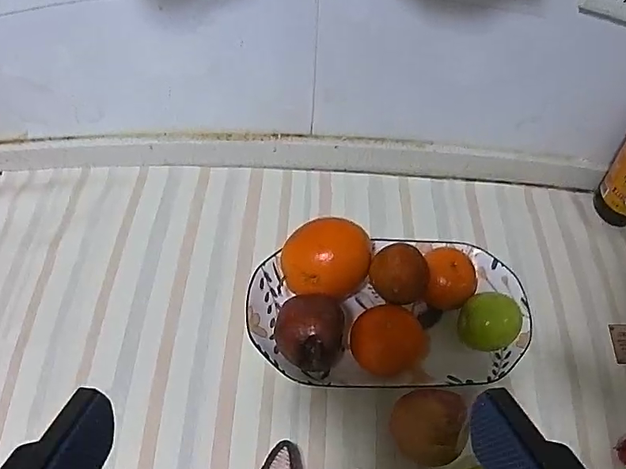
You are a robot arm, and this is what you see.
true width of the small dark brown fruit at <309, 323> - 56 millimeters
the oval patterned dish camera range - 427 millimeters
spatial distance the small dark brown fruit at <309, 323> to the oval patterned dish at <450, 362> - 147 millimeters
